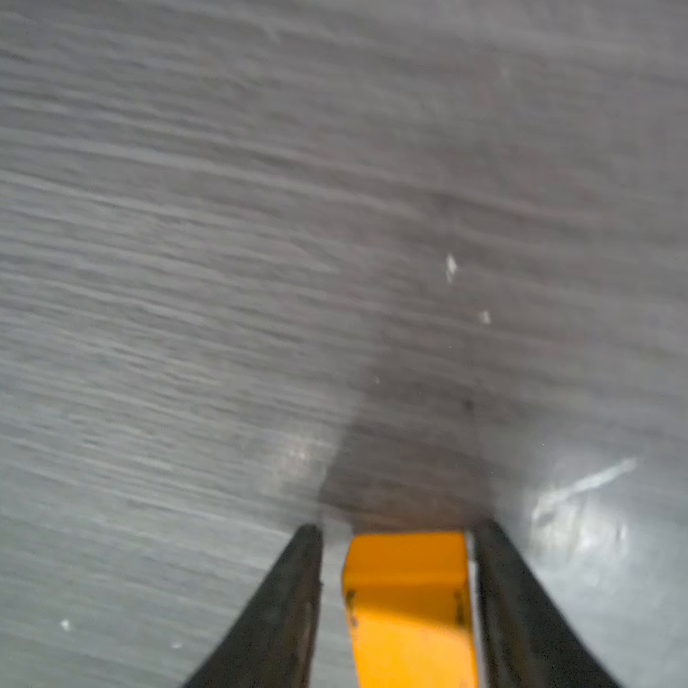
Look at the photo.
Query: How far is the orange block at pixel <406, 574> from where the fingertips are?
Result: 9mm.
